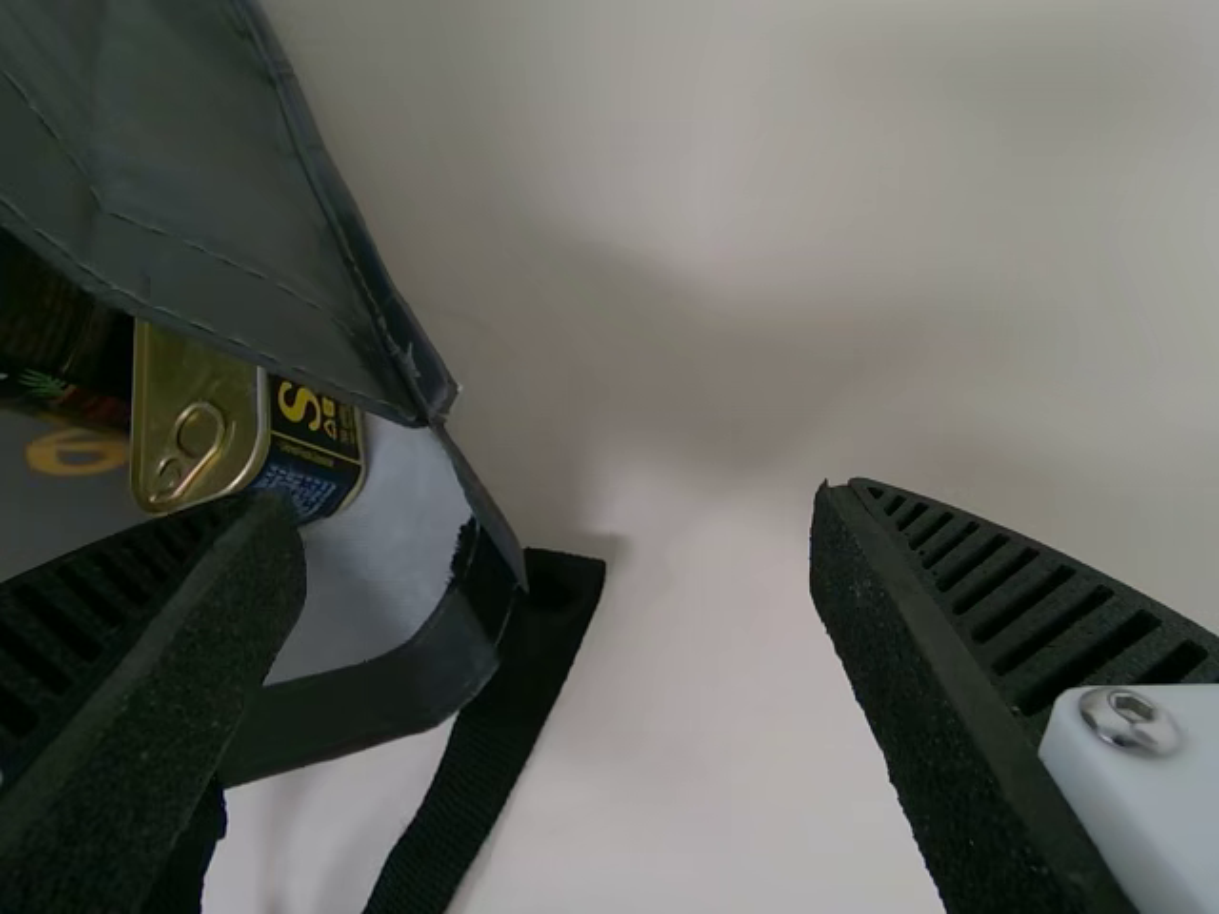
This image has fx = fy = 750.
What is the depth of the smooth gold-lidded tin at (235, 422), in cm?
23.4
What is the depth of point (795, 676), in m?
0.190
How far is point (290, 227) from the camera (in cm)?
16.8
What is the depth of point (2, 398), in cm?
24.4
